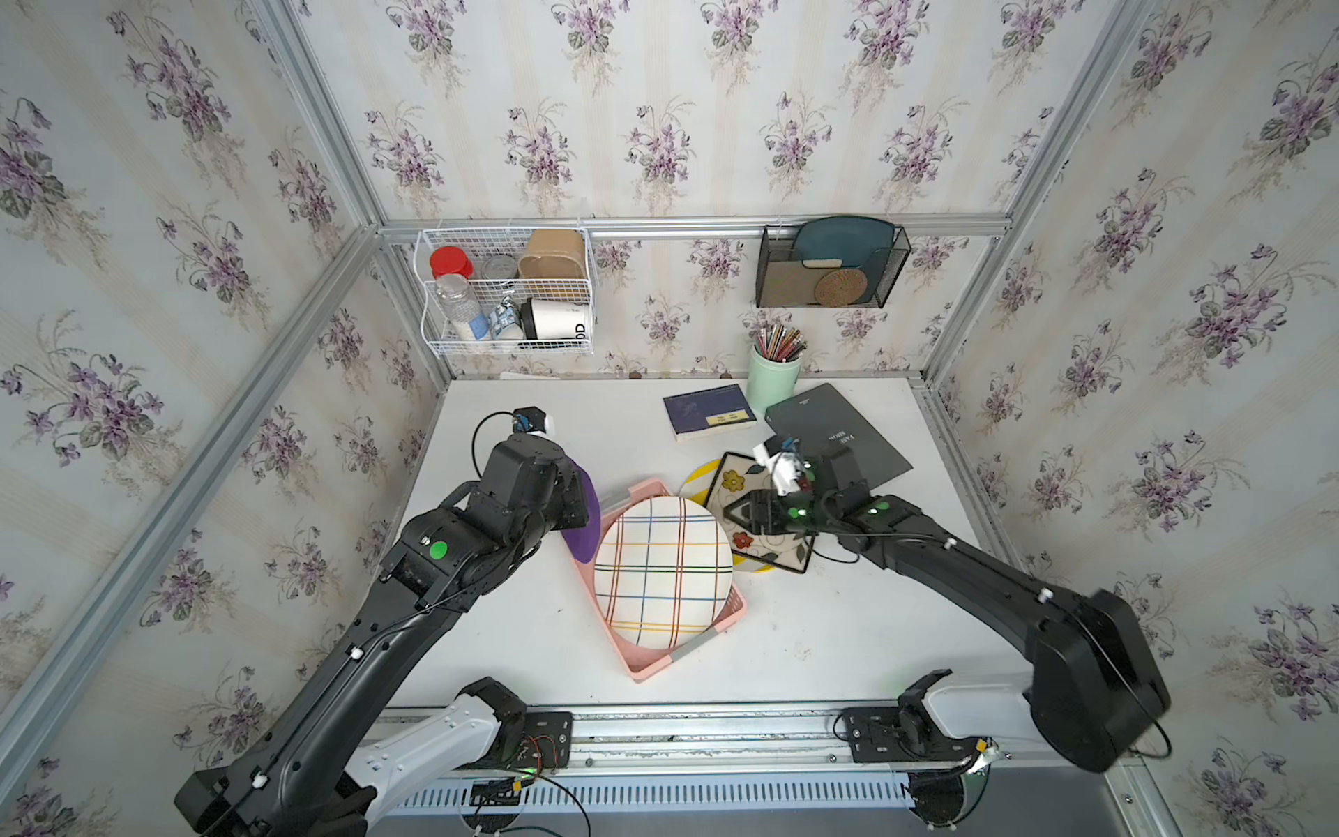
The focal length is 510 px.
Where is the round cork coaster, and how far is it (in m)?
(837, 287), 0.996 m
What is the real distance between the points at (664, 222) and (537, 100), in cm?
29.2
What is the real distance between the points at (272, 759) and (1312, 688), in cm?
99.5
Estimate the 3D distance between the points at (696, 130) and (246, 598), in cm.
96.5
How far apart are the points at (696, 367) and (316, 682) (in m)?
0.991
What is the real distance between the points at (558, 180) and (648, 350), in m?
0.425
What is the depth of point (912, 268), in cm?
107.0
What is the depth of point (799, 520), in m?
0.706
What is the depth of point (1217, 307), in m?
0.641
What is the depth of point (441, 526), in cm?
44.2
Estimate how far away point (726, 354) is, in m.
1.230
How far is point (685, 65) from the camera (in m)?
0.800
